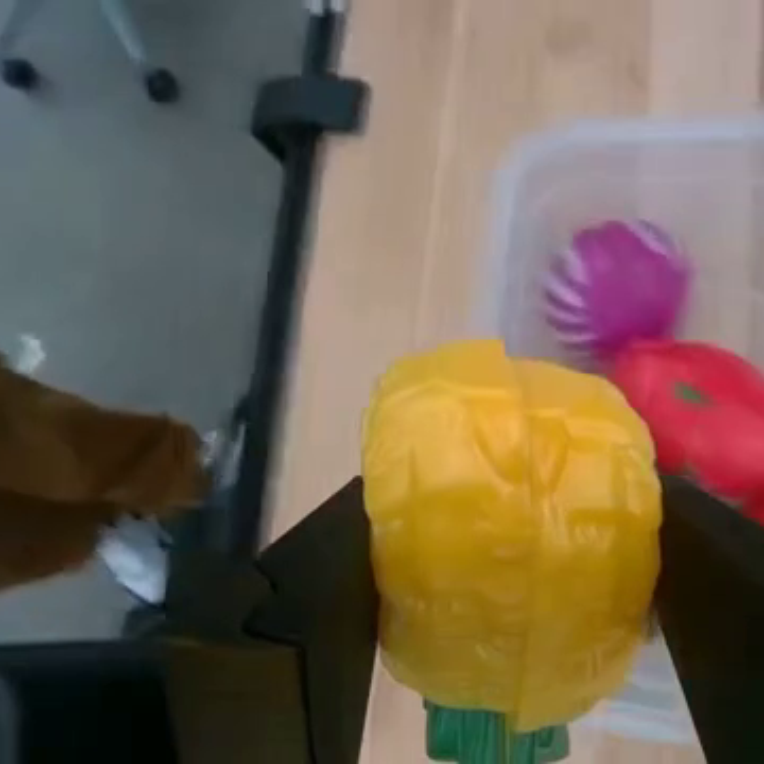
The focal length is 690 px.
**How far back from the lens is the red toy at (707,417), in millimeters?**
217 mm or so.

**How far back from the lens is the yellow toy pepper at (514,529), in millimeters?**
82 mm or so.

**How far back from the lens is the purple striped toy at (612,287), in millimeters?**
237 mm or so.

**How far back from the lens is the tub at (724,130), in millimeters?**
208 mm or so.

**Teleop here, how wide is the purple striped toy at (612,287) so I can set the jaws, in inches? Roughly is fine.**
Maybe 2 in.

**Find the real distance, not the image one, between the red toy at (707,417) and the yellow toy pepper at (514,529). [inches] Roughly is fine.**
Roughly 6 in in a straight line.

